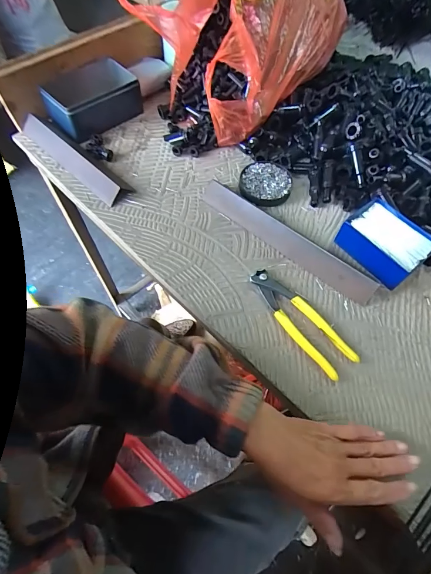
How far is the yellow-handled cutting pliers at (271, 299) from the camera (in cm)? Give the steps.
Edge pixels: (249, 279), (337, 374)
Actual span across the line of sight ≈ 16.2 cm
Span in the image = √((337 − 249)² + (374 − 279)²) = 129 px
Focal length ≈ 330 px
Depth = focal length × actual span / span in the image = 330 × 16.2 / 129 = 41.4 cm
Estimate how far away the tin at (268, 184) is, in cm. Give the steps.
Edge pixels: (238, 184), (292, 184)
Actual span across the line of sight ≈ 8.6 cm
Span in the image = 292 − 238 = 54 px
Depth = focal length × actual span / span in the image = 330 × 8.6 / 54 = 52.6 cm
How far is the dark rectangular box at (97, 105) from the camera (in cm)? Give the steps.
Edge pixels: (49, 118), (137, 77)
Actual span across the line of sight ≈ 16.8 cm
Span in the image = √((137 − 49)² + (118 − 77)²) = 97 px
Depth = focal length × actual span / span in the image = 330 × 16.8 / 97 = 57.2 cm
